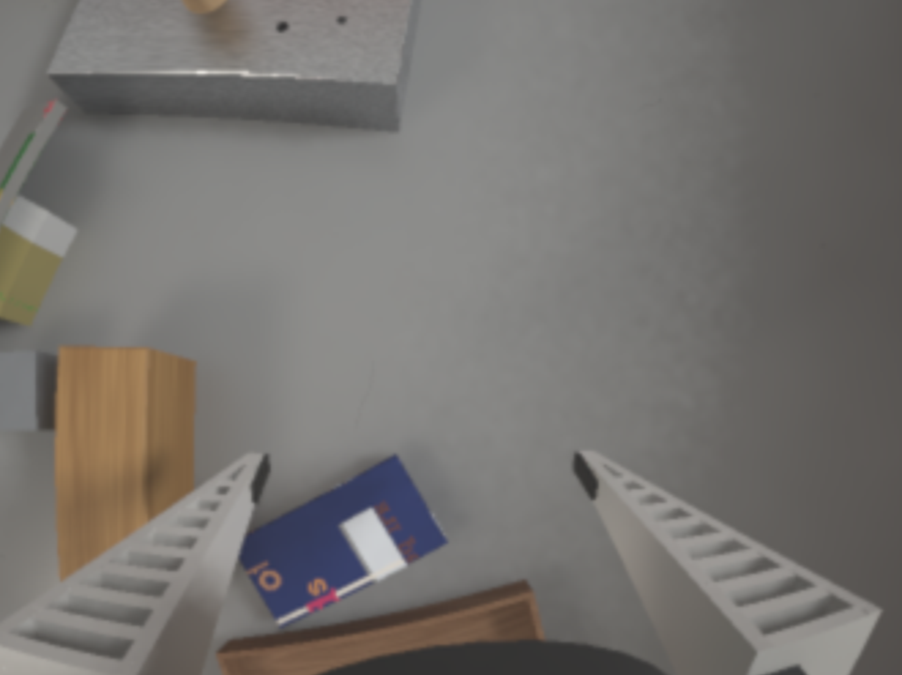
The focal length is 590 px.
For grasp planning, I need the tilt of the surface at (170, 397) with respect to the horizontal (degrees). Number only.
90
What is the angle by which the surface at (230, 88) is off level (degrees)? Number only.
90
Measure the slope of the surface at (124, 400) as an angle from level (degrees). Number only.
0
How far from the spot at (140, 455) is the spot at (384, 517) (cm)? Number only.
9
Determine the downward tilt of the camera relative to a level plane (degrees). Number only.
82
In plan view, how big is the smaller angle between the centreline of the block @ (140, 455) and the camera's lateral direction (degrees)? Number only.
89
